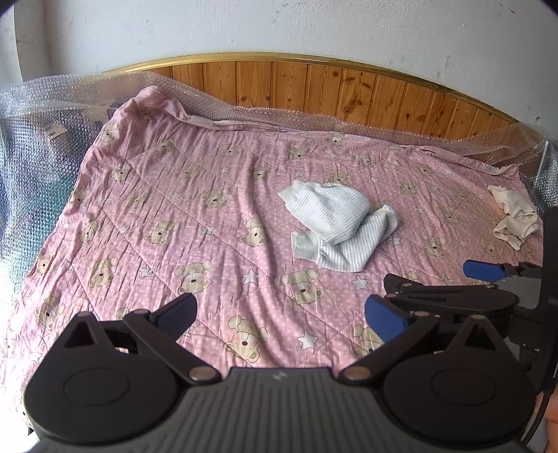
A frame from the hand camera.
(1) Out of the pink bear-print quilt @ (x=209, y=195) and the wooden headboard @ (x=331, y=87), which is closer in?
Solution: the pink bear-print quilt
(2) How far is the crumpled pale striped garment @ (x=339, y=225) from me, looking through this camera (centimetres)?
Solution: about 40.3 cm
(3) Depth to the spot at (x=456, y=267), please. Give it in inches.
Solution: about 16.0 in
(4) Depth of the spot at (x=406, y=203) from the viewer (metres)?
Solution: about 0.522 m
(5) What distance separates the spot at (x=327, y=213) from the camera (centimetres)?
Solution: about 42.2 cm
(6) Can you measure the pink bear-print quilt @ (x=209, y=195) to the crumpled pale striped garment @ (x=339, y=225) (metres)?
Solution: about 0.260 m
